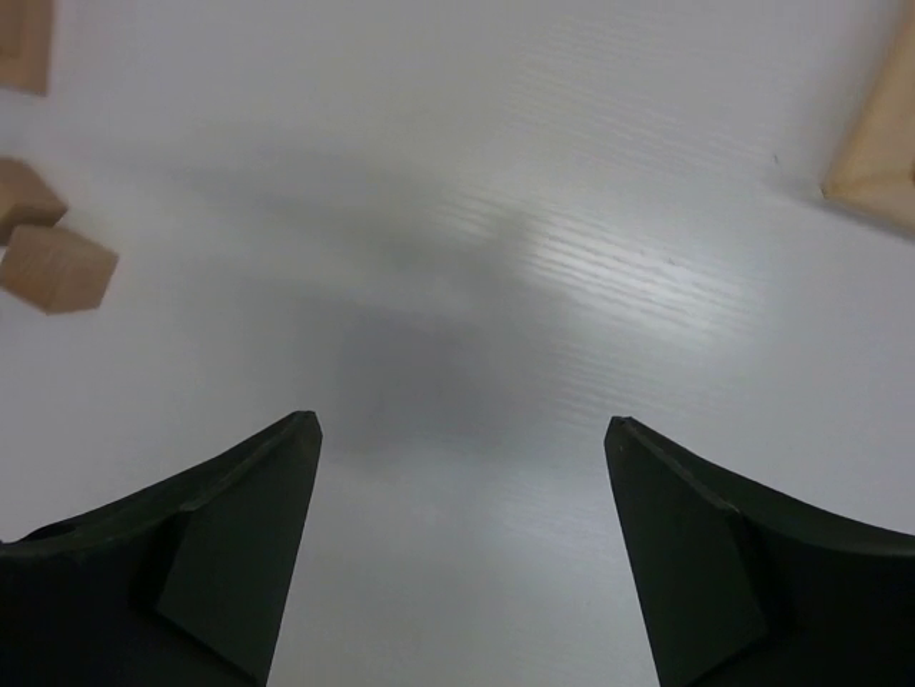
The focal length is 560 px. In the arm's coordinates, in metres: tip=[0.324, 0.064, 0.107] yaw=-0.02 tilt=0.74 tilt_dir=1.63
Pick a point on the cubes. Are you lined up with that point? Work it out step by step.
Cubes: at (50, 251)
Spot straight below the gripper: (477, 365)
Error right in the image ~ -0.185 m
Error up in the image ~ 0.054 m
Image right, in the arm's axes = (cos(yaw), sin(yaw)) = (cos(-0.02), sin(-0.02)) = (1.000, -0.020)
Image up, in the arm's axes = (-sin(yaw), cos(yaw)) = (0.020, 1.000)
Move = error right * image right + error up * image up = -0.185 * (1.000, -0.020) + 0.054 * (0.020, 1.000) = (-0.184, 0.058) m
New position = tip + move = (0.324, 0.064) + (-0.184, 0.058) = (0.140, 0.122) m
Distance to move = sqrt((-0.184)**2 + 0.058**2) = 0.193 m
Lined up (within 0.02 m)? 0.193 >= 0.02, so no
